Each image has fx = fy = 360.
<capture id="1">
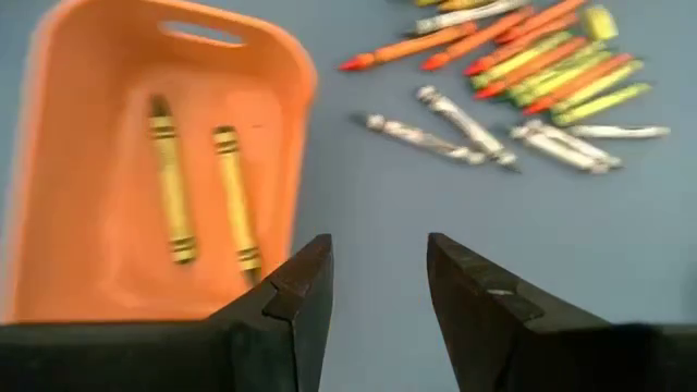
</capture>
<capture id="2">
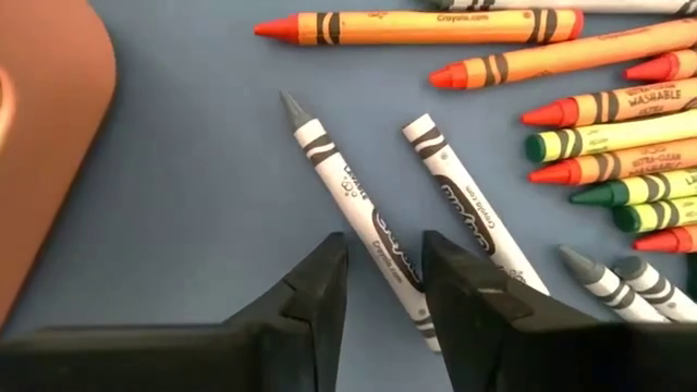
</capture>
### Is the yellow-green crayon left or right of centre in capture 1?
left

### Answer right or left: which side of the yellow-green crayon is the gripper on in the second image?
left

